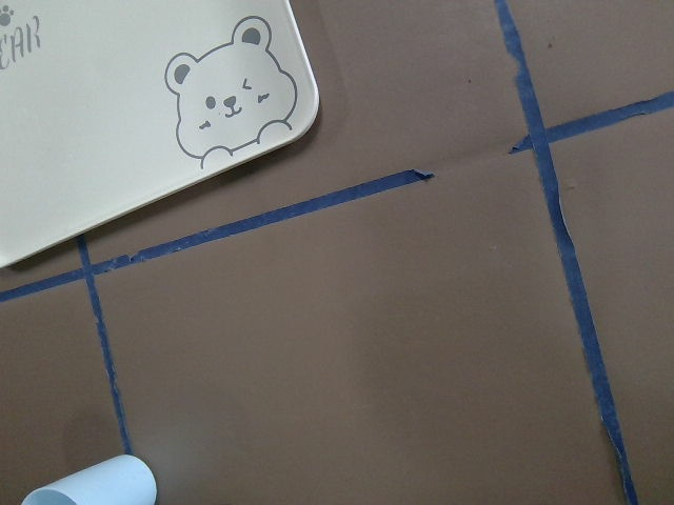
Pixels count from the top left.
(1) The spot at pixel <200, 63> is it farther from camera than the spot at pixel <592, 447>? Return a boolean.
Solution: True
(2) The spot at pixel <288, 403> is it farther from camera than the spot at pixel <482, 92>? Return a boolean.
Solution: True
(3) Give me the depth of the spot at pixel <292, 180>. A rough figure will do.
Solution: Around 38 cm.
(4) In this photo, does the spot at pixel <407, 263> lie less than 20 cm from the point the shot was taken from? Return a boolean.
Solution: False
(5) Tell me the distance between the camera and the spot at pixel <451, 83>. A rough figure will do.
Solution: Around 34 cm.
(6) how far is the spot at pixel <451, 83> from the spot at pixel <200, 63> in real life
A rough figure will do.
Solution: Around 20 cm.
